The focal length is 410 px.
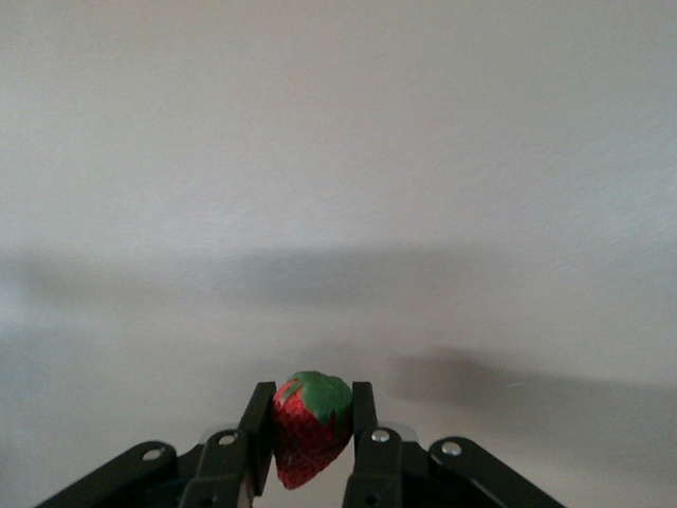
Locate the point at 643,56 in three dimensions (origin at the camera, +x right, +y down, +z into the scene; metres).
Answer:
(0.125, -0.082, 0.168)

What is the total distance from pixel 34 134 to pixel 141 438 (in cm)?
24.1

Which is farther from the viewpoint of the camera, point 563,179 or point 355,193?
point 355,193

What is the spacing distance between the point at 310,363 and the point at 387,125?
13.4 cm

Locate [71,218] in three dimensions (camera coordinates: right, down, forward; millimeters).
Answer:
(-198, -27, 297)

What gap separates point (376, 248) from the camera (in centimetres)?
21.2

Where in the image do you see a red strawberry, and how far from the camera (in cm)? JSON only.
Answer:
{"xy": [309, 434], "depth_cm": 13.4}

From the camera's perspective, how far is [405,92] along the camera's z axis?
20.3 centimetres

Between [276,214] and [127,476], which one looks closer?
[127,476]

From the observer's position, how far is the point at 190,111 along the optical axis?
25.4 cm

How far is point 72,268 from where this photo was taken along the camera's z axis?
0.30 metres

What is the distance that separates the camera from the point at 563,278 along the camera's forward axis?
7.13 inches

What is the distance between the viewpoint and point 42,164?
307 millimetres

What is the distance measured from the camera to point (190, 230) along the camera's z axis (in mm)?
257

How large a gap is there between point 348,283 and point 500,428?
0.10m

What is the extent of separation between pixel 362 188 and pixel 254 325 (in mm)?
102

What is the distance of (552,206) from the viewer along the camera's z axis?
18.2 centimetres
